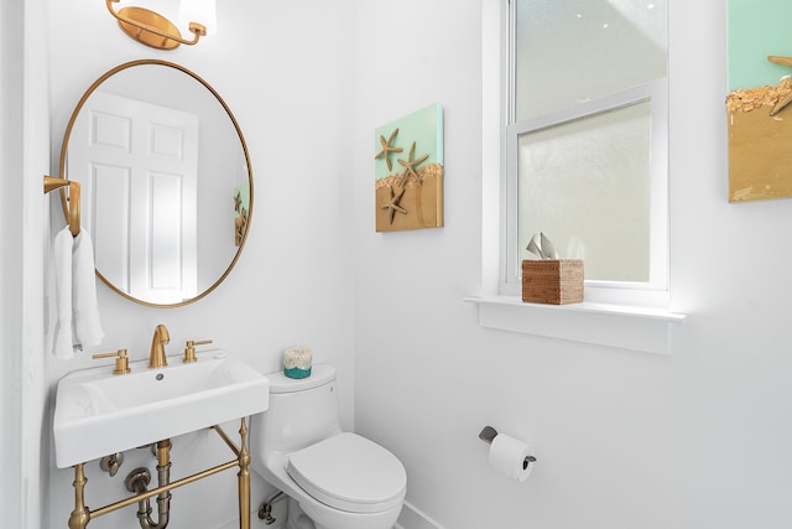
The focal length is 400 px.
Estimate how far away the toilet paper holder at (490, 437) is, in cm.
137.8
